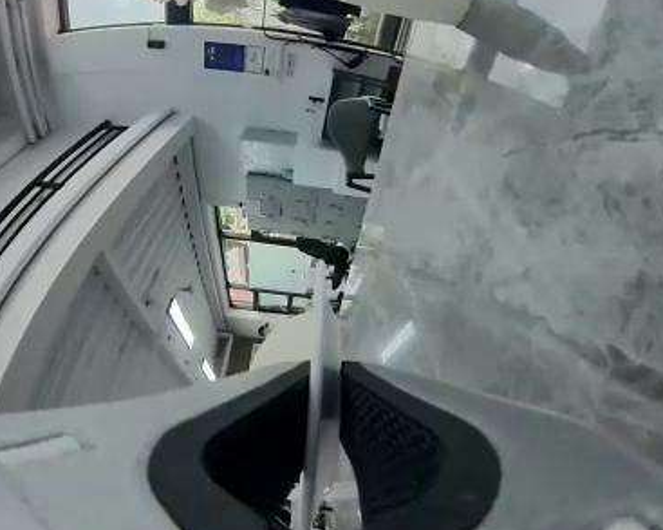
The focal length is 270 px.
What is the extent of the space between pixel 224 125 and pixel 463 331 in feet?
11.619

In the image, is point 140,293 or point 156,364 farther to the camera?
point 156,364

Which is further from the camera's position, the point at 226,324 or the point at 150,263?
the point at 226,324

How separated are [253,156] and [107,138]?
1965mm

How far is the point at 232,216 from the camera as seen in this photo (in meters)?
4.438

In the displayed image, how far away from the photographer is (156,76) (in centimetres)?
241.5

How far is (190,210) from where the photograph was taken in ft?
12.903

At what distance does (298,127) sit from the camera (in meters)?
2.994

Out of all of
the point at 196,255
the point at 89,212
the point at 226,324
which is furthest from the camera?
the point at 226,324

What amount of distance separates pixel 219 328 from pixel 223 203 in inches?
128.56

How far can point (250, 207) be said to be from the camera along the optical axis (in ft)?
11.327

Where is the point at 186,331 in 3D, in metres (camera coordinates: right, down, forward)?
(-2.043, 0.985, 3.617)

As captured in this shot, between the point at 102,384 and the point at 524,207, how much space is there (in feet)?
11.332

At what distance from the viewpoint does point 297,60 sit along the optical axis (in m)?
2.389

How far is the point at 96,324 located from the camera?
6.934ft

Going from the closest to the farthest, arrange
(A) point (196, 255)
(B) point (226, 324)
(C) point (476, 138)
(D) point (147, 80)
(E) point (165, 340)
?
(C) point (476, 138)
(D) point (147, 80)
(E) point (165, 340)
(A) point (196, 255)
(B) point (226, 324)

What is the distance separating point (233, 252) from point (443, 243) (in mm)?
5194

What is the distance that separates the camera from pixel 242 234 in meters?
4.754

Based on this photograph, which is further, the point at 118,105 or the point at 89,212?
the point at 118,105

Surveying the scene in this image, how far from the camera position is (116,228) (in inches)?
75.13

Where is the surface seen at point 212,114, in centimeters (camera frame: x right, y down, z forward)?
(-145.8, -178.8, 283.9)

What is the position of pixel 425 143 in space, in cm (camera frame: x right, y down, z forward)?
(13.3, -16.8, 34.8)

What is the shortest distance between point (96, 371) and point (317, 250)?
10.640 feet
